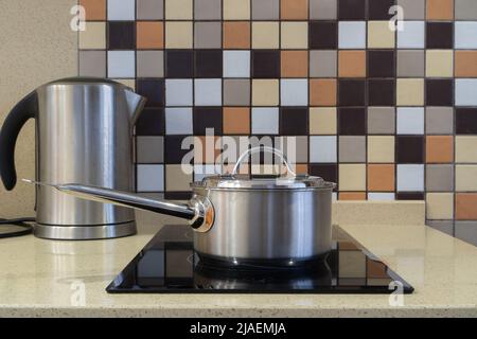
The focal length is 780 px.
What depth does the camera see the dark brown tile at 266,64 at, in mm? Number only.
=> 1207
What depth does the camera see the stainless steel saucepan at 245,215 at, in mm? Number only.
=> 827
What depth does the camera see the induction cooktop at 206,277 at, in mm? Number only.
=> 827
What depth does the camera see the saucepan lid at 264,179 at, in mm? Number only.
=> 845
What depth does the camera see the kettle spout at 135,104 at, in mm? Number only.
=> 1085
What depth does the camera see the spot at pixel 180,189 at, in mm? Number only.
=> 1208
